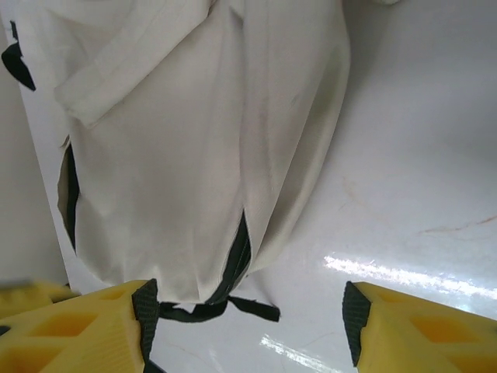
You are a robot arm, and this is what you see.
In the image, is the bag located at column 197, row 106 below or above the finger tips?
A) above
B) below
A
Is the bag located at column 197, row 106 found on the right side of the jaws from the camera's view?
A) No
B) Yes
A
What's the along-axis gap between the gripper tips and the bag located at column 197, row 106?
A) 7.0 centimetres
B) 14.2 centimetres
B
